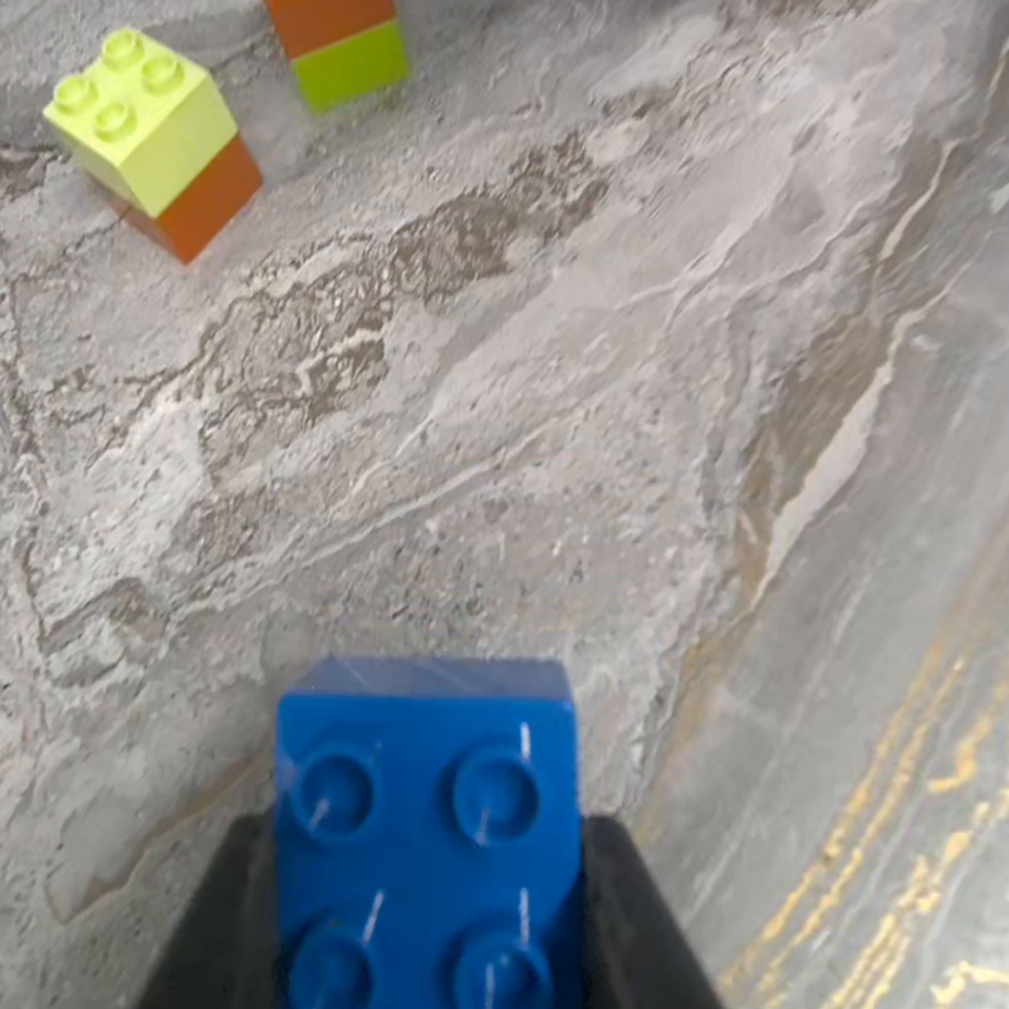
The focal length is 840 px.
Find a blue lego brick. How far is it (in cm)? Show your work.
Pixel: (430, 829)
Endpoints: (277, 852), (580, 850)
Span in the image = sqrt((580 - 277)**2 + (852 - 850)**2) = 303 px
Physical span ~ 3.1 cm
Distance = focal length * physical span / span in the image = 840 * 3.1 / 303 = 8.6 cm
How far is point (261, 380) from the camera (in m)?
0.21
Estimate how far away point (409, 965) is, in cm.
8.4
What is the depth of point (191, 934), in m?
0.07
